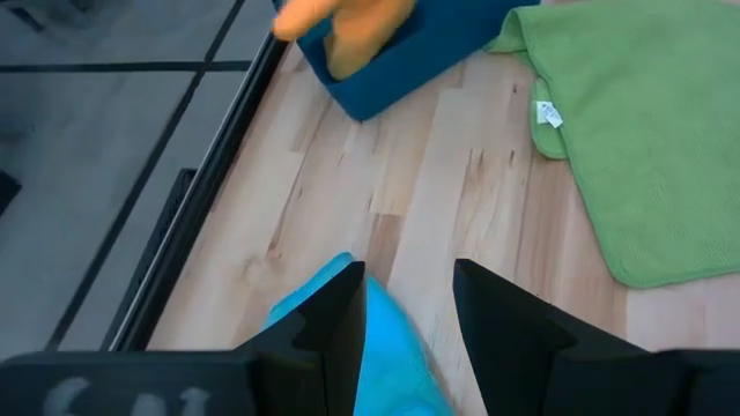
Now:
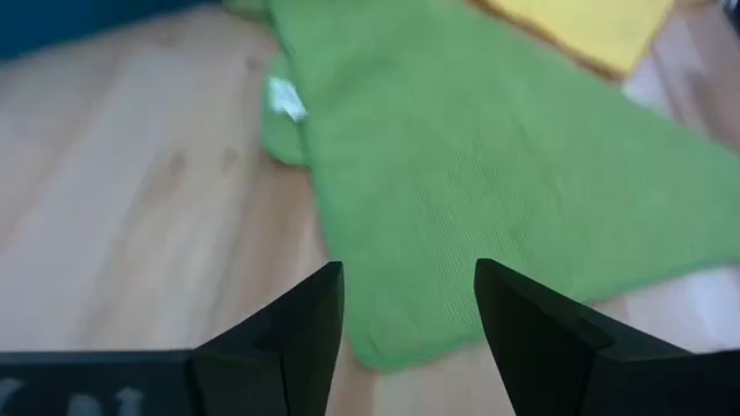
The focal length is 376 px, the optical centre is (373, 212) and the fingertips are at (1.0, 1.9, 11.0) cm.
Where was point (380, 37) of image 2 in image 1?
[618, 49]
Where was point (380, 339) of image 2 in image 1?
[631, 268]
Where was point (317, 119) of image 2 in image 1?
[570, 123]
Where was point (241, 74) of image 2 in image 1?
[508, 97]
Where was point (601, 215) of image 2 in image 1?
out of view
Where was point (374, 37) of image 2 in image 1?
[612, 51]
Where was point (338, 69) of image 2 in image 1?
[584, 84]
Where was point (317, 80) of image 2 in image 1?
[568, 95]
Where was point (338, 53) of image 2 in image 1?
[583, 71]
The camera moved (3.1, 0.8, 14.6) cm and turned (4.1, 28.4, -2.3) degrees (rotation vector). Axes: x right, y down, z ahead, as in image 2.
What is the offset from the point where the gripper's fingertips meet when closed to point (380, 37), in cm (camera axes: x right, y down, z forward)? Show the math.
Same point in image 1: (618, 49)
Lens distortion: small
With the camera's turn undone = (618, 49) rotated by (-4.1, -28.4, 2.3) degrees = (405, 108)
Shift in y = 108 − 37 = 71 px
Pixels from centre = 108 − 212 = -104 px
Depth = (focal length × move down − pixels from centre × move ahead) ÷ shift = (376 × 0.8 − (-104) × 14.6) ÷ 71 = (300.8 − (-1518.4)) ÷ 71 = 1819.2 ÷ 71 = 25.6 cm
Right of the camera = (x − centre x) × depth ÷ focal length = (380 − 373) × 25.6 ÷ 376 = 0.5 cm
Down from the camera = (y − centre y) × depth ÷ focal length = (37 − 212) × 25.6 ÷ 376 = -11.9 cm
From the fingertips = (right, down, depth) − fingertips = (0.5, -11.9, 25.6) − (1.0, 1.9, 11.0) = (-0.5, -13.8, 14.6) cm
Between the fingers? no
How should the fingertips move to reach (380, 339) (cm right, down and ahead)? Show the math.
Same point in image 1: (631, 268)
Lens distortion: small
With the camera's turn undone = (631, 268) rotated by (-4.1, -28.4, 2.3) degrees = (412, 290)
Shift in y = 290 − 339 = -49 px
Pixels from centre = 290 − 212 = 78 px
Depth = (focal length × move down − pixels from centre × move ahead) ÷ shift = (376 × 0.8 − 78 × 14.6) ÷ (-49) = (300.8 − 1138.8) ÷ (-49) = -838 ÷ (-49) = 17.1 cm
Right of the camera = (x − centre x) × depth ÷ focal length = (380 − 373) × 17.1 ÷ 376 = 0.3 cm
Down from the camera = (y − centre y) × depth ÷ focal length = (339 − 212) × 17.1 ÷ 376 = 5.8 cm
From the fingertips = (right, down, depth) − fingertips = (0.3, 5.8, 17.1) − (1.0, 1.9, 11.0) = (-0.7, 3.9, 6.1) cm
Between the fingers? no
